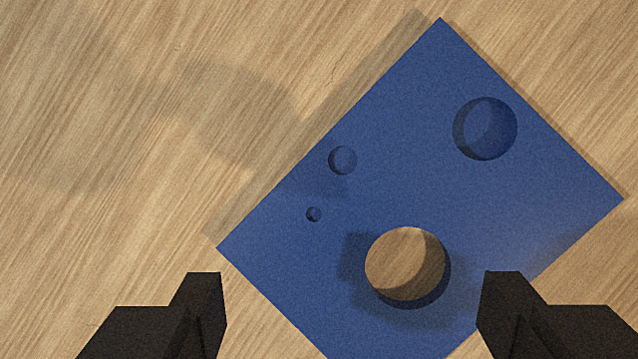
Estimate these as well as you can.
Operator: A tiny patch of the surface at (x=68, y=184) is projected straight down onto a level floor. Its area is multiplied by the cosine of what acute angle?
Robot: Approx. 0 deg.
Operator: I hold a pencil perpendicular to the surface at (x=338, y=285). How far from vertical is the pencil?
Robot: Approx. 0 deg.
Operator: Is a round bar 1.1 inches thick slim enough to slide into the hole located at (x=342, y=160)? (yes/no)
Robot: No.
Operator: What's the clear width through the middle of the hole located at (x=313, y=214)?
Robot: Approx. 0.3 inches.
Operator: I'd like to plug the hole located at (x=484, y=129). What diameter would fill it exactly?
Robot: Approx. 1.2 inches.
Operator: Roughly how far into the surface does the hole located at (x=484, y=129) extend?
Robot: Approx. 0.4 inches.
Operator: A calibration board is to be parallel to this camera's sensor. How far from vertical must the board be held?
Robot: Approx. 83 deg.
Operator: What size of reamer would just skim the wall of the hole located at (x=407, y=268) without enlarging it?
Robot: Approx. 1.7 inches.
